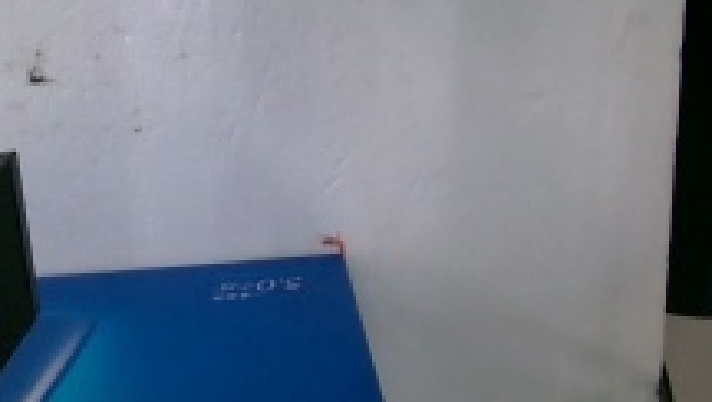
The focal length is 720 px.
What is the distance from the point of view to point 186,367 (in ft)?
0.698

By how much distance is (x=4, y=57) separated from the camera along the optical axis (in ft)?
0.857

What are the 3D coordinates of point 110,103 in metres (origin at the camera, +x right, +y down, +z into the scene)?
(-0.096, -0.038, 0.271)

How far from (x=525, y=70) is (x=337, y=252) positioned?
0.105 metres

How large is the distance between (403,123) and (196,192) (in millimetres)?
88

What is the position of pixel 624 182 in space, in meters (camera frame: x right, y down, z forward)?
(0.111, -0.008, 0.307)

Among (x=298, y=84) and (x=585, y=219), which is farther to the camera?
(x=585, y=219)

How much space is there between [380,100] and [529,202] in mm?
77

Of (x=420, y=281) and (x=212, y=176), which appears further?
(x=420, y=281)

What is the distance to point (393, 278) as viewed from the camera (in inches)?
12.04

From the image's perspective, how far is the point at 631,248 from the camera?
31.6 cm

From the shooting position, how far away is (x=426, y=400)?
32.4 cm

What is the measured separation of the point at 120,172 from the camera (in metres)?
0.279

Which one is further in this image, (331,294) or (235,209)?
(235,209)

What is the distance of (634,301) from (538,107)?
0.099m

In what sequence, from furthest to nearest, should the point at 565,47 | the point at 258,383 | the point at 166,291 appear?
the point at 565,47, the point at 166,291, the point at 258,383

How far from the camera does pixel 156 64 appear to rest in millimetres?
269

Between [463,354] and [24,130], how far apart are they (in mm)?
206

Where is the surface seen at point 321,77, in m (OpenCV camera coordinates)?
(-0.014, -0.048, 0.278)

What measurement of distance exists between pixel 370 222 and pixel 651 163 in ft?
0.391

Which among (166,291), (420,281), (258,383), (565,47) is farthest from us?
(420,281)

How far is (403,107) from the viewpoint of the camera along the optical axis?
0.937 ft

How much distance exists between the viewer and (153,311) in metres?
0.250
